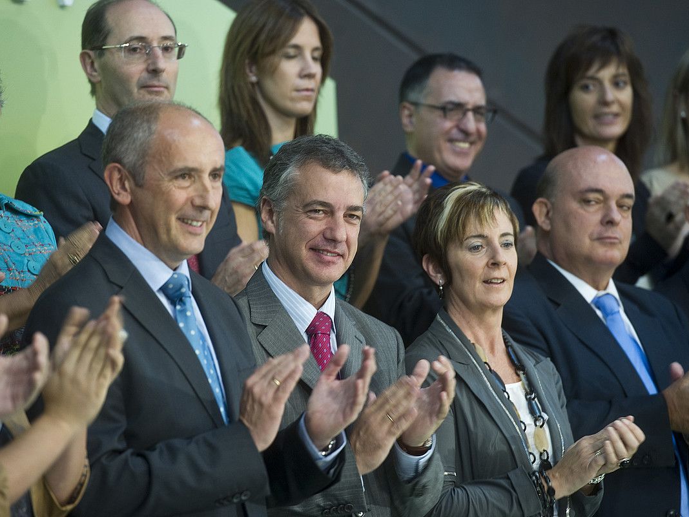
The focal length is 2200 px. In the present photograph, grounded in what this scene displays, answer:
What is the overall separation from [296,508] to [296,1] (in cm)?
325

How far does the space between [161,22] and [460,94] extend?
5.98 feet

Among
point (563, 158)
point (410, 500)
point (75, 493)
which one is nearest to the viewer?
point (75, 493)

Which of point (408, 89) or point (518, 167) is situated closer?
point (408, 89)

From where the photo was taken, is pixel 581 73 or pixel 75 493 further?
pixel 581 73

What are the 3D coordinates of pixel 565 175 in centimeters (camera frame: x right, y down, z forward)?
(77, -29, 760)

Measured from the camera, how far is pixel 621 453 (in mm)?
5620

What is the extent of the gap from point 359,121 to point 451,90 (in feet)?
8.35

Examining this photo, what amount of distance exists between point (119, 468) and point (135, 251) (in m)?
0.63

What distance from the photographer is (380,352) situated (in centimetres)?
562

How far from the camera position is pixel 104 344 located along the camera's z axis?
12.6 feet

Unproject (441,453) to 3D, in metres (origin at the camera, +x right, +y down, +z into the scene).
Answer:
(0.25, 0.50, 5.63)

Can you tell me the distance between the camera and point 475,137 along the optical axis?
8549 millimetres

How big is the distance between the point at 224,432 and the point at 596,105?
508 cm

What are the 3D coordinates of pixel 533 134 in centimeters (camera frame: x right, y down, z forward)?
(108, -71, 1257)

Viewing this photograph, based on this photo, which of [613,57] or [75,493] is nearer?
[75,493]

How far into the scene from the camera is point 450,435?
18.7 ft

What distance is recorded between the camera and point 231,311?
16.4ft

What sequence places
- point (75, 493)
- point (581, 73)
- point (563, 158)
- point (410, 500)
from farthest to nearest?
point (581, 73) → point (563, 158) → point (410, 500) → point (75, 493)

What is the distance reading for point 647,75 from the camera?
13.2 meters

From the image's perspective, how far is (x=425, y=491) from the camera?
5235 millimetres

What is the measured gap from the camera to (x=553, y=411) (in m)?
6.12

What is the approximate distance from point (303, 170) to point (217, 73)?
3.39 metres
